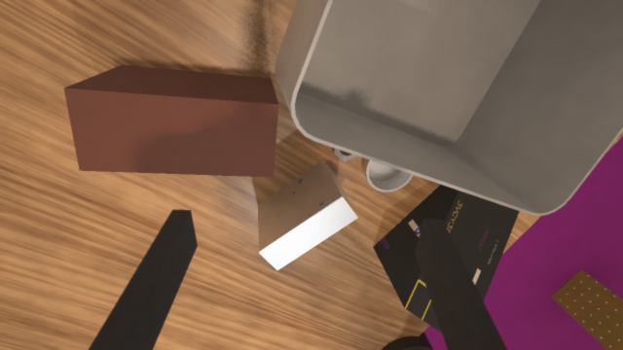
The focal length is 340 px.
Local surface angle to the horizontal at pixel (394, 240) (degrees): 90 degrees
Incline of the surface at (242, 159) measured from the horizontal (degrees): 0 degrees
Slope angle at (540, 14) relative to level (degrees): 90 degrees
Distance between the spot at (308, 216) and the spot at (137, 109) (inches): 6 inches
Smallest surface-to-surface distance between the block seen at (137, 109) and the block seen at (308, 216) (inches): 2 inches
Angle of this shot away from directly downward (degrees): 27 degrees
